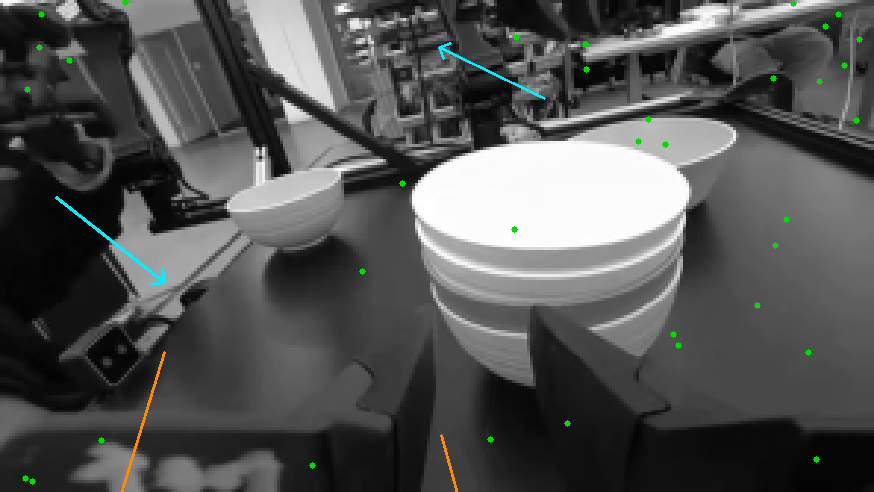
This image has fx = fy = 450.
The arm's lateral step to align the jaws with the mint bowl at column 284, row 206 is 0.186 m to the left.
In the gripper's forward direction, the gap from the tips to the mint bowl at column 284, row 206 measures 0.394 m.
